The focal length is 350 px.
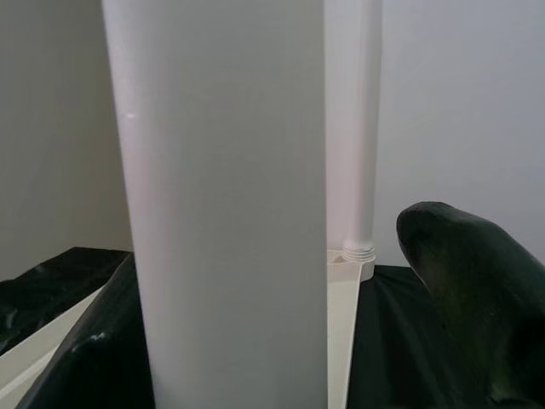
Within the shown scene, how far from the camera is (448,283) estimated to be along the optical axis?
0.074 m

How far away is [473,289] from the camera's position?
0.216ft

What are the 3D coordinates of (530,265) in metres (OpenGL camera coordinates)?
(0.047, -0.012, -0.062)

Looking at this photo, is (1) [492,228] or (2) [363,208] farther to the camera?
(2) [363,208]

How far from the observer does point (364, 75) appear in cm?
56.3

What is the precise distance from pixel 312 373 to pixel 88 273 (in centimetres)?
76.3

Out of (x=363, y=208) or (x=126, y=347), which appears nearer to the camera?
(x=126, y=347)

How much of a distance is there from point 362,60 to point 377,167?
17.6 centimetres

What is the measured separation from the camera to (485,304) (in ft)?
0.206

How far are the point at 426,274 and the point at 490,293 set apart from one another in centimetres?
2.2

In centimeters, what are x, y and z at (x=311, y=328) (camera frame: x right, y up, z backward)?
(0.7, -2.4, -6.5)

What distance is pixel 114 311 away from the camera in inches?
2.38

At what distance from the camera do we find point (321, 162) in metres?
0.065

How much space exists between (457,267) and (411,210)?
28 mm

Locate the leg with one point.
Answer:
[226, 205]

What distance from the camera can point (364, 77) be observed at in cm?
56.4

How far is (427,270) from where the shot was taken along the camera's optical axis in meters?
0.083
